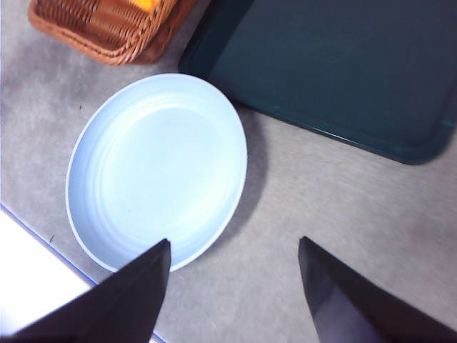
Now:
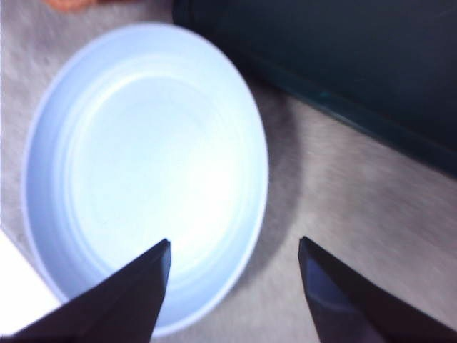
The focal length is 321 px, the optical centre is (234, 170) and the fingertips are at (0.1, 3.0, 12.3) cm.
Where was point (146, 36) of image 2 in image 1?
[164, 82]
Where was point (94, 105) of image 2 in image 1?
[121, 131]
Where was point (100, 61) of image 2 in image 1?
[128, 100]
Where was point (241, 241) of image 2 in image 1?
[229, 205]
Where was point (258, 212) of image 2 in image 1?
[239, 185]
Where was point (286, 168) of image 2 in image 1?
[258, 154]
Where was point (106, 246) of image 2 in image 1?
[129, 227]
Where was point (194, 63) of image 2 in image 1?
[196, 97]
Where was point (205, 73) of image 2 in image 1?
[204, 103]
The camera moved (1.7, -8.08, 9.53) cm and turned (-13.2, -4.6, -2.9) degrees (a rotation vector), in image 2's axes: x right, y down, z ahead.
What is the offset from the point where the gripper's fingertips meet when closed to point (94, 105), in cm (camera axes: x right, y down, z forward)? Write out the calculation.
Match in image 1: (121, 131)
Lens distortion: small
Corrected for the turn = (121, 131) rotated by (13.2, 4.6, 2.9) degrees = (148, 49)
Parallax in y = 49 - 105 = -56 px
Pixels from centre = 49 - 170 = -121 px
Depth = (focal length * move down - pixels from centre * move ahead) / parallax = (321 * (-8.08) - (-121) * 9.53) / (-56) = (-2593.68 - (-1153.13)) / (-56) = -1440.55 / (-56) = 25.7 cm
Right of the camera = (x - centre x) * depth / focal length = (94 - 234) * 25.7 / 321 = -11.2 cm
Down from the camera = (y - centre y) * depth / focal length = (105 - 170) * 25.7 / 321 = -5.2 cm
Offset = (right, down, depth) - fingertips = (-11.2, -5.2, 25.7) - (0.1, 3.0, 12.3) = (-11.3, -8.2, 13.4) cm
Between the fingers? no
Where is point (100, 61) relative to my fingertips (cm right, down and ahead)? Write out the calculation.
Match in image 1: (128, 100)
Lens distortion: small
Corrected for the turn = (128, 100) rotated by (13.2, 4.6, 2.9) degrees = (154, 14)
Parallax in x = 154 - 100 = 54 px
Pixels from centre = 154 - 234 = -80 px
Depth = (focal length * move right - pixels from centre * move ahead) / parallax = (321 * 1.7 - (-80) * 9.53) / 54 = (545.7 - (-762.4)) / 54 = 1308.1 / 54 = 24.2 cm
Right of the camera ≈ -10.0 cm
Down from the camera ≈ -8.2 cm
Offset = (right, down, depth) - fingertips = (-10.0, -8.2, 24.2) - (0.1, 3.0, 12.3) = (-10.1, -11.2, 11.9) cm
Between the fingers? no
